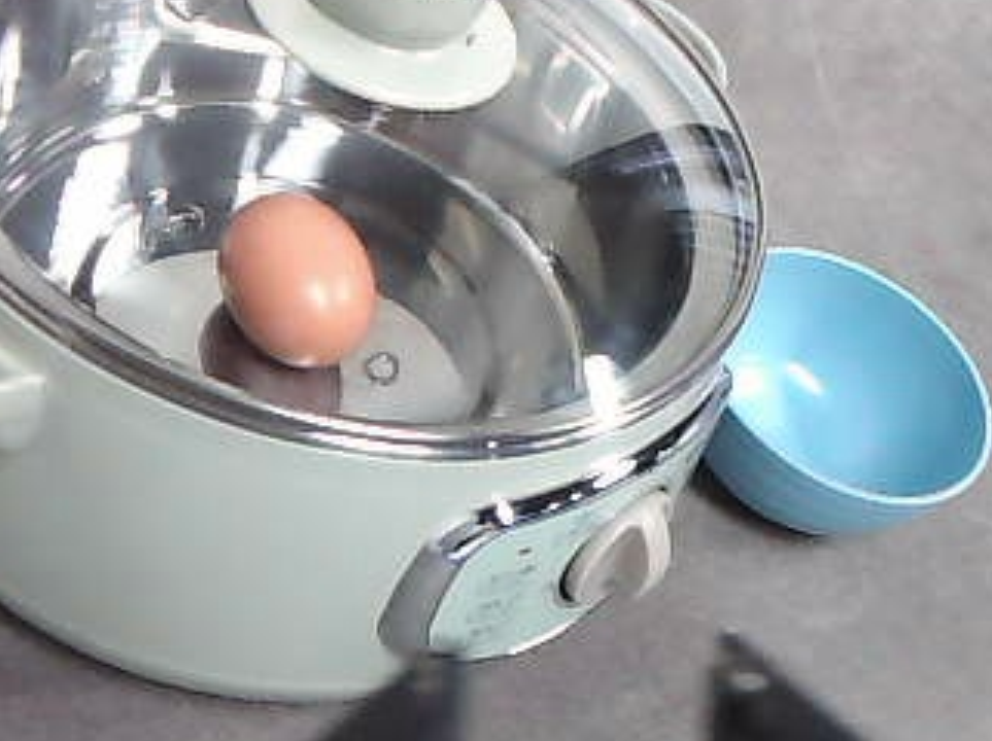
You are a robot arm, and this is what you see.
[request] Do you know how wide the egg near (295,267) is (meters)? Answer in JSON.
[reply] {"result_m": 0.049}
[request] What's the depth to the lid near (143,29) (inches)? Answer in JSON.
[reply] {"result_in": 16.7}
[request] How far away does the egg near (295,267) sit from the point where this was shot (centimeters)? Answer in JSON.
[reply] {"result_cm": 39.5}
